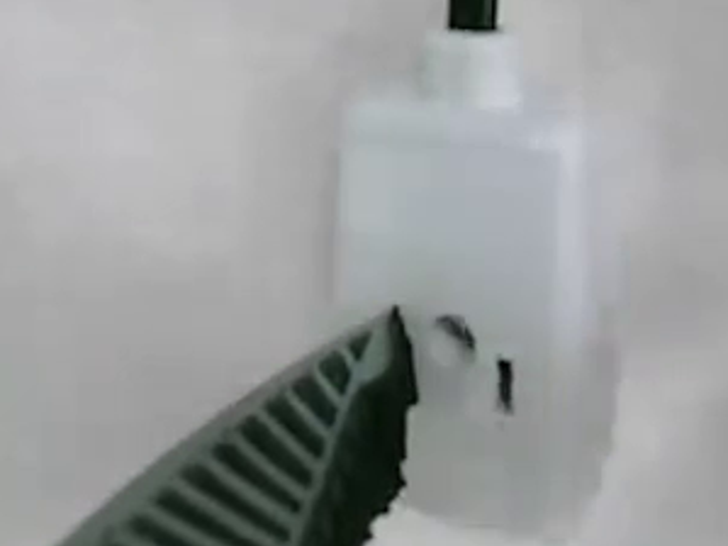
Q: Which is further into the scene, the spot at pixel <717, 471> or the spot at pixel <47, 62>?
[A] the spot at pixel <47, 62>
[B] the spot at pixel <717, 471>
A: [B]
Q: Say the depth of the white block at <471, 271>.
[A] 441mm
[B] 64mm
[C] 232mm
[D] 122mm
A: [D]
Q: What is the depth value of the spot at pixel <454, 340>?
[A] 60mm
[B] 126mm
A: [B]
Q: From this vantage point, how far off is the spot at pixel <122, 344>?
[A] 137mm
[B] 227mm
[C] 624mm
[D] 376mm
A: [A]
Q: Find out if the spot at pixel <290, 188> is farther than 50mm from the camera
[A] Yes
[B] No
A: [A]
